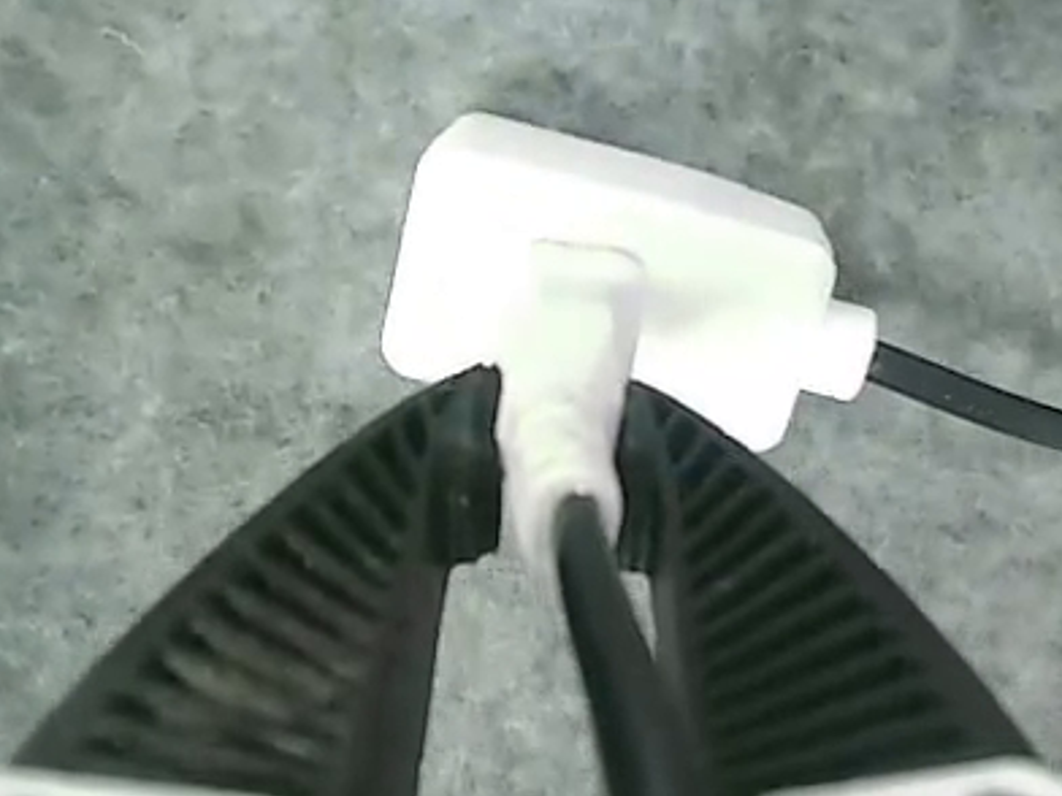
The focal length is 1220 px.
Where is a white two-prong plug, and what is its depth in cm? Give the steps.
Position in the image: (570, 358)
Edge pixels: (500, 401), (621, 412)
Size in pixels = sqrt((621 - 500)^2 + (412 - 401)^2) = 121 px
Actual size: about 1.3 cm
Distance from the camera = focal length * actual size / size in pixels = 1220 * 1.3 / 121 = 13.1 cm
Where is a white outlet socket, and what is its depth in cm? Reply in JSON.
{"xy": [686, 263], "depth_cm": 14.5}
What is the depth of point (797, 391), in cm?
16.4
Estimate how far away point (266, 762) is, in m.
0.080
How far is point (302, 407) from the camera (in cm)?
16.8
